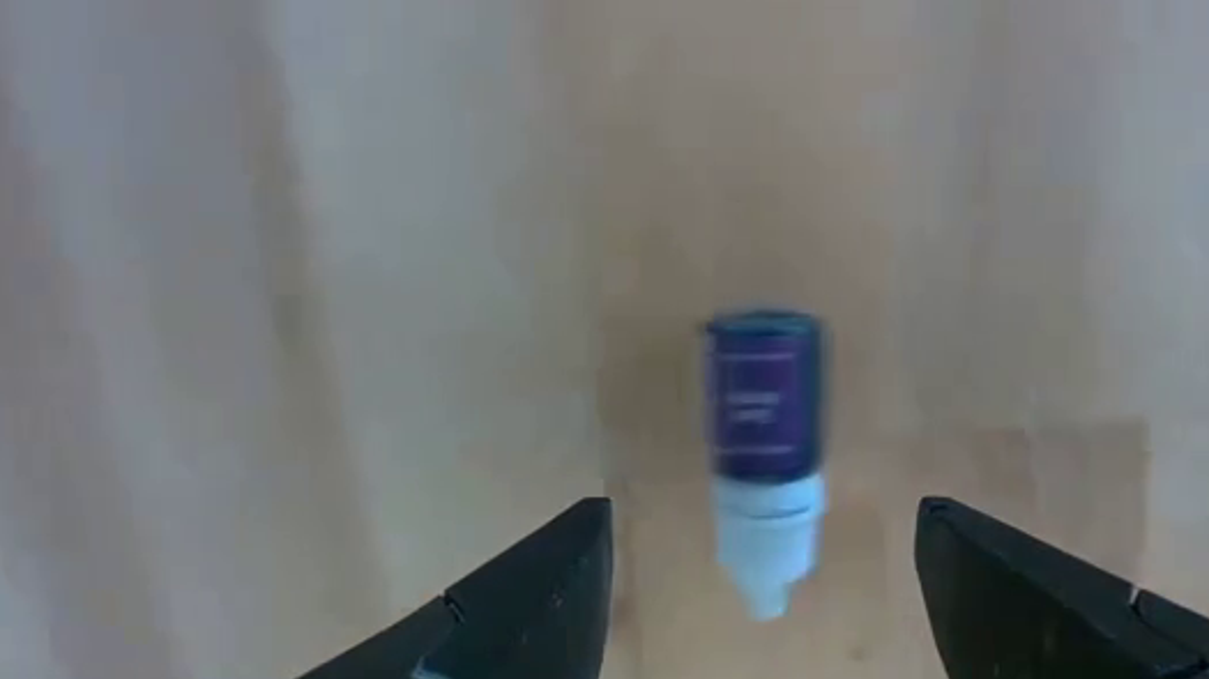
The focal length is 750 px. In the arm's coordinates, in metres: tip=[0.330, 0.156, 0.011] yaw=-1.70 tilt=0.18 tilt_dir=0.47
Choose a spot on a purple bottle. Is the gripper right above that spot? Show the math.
Purple bottle: at (765, 438)
Spot straight below the gripper: (782, 534)
Error right in the picture ≈ -0.003 m
Error up in the picture ≈ 0.015 m
Picture right, in the arm's axes = (cos(yaw), sin(yaw)) = (cos(-1.70), sin(-1.70)) = (-0.129, -0.992)
Picture up, in the arm's axes = (-sin(yaw), cos(yaw)) = (0.992, -0.129)
Move = error right × picture right + error up × picture up = -0.003 × (-0.129, -0.992) + 0.015 × (0.992, -0.129) = (0.015, 0.001) m
Goal = tip + move = (0.330, 0.156) + (0.015, 0.001) = (0.345, 0.157) m
Length of the move = √(0.015² + 0.001²) = 0.015 m
Lined up (within 0.02 m)? 0.015 < 0.02, so yes
